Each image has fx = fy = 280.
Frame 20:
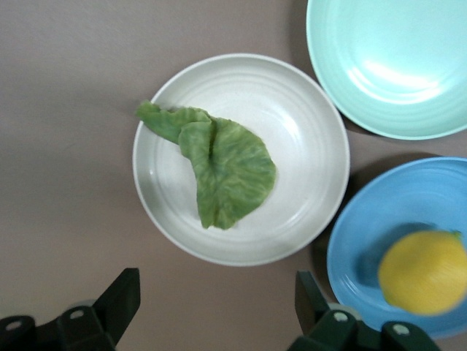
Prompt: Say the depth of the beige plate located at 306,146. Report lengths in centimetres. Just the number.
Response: 26.9

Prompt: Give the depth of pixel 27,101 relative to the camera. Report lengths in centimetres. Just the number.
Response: 27.7

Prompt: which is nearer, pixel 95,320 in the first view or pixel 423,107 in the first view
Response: pixel 95,320 in the first view

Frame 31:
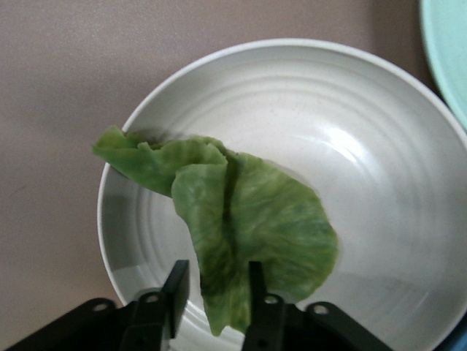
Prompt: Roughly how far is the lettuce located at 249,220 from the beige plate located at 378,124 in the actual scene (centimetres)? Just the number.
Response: 8.0

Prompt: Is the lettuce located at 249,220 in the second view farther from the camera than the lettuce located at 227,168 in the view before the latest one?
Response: no

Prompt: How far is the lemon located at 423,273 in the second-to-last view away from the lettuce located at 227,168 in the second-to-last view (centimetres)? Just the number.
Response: 19.5

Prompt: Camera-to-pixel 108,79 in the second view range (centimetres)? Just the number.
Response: 16.5

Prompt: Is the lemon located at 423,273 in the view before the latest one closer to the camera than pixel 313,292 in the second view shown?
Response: no

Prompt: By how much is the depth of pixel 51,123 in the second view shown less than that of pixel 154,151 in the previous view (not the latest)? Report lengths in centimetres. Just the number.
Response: 9.1

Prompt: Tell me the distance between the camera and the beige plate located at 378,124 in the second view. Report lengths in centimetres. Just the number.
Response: 13.7

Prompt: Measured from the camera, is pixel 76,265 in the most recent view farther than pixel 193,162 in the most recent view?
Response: yes

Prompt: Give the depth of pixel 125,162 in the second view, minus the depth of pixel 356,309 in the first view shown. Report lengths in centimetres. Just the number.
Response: -15.9

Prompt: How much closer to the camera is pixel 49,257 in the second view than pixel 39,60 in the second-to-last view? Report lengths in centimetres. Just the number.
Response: 6.6

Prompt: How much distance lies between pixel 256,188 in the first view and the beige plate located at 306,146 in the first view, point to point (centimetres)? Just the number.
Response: 6.3

